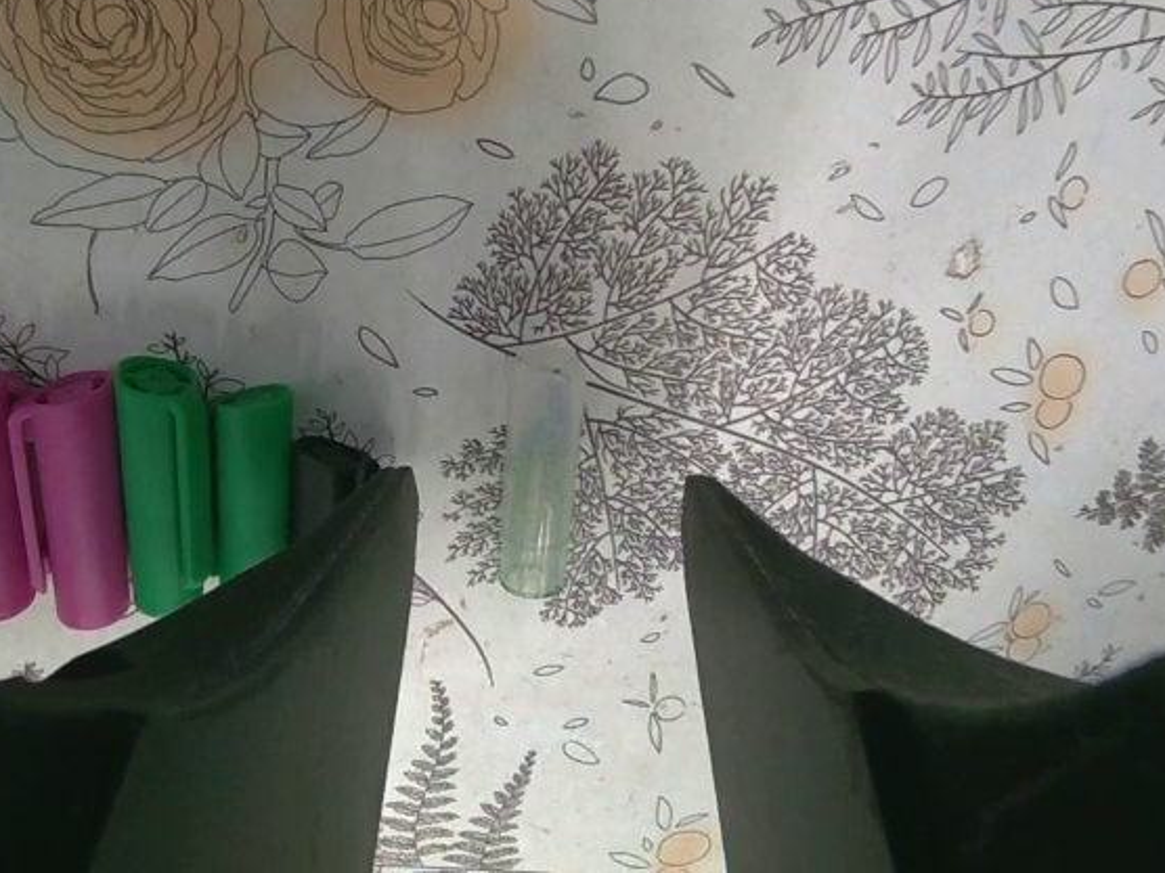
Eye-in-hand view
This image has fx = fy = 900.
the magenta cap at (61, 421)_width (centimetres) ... 1.5
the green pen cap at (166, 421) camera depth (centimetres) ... 13.3
